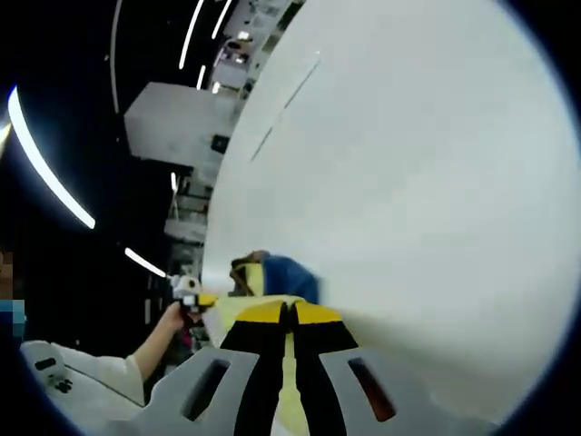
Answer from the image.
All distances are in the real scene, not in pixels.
point-to-point distance the point at (364, 282)–the point at (165, 115): 3.33 metres.
camera proximity the point at (176, 172) vs the point at (192, 254): The point at (176, 172).
distance from camera to the point at (228, 121): 2.59 metres.
estimated 3D distance, the point at (192, 254) to the point at (228, 121): 4.13 metres.
the point at (376, 312) z-depth: 0.10 metres.
depth of the point at (364, 282): 0.11 metres.
the point at (430, 185) z-depth: 0.08 metres.
depth of the point at (165, 115): 2.25 metres.
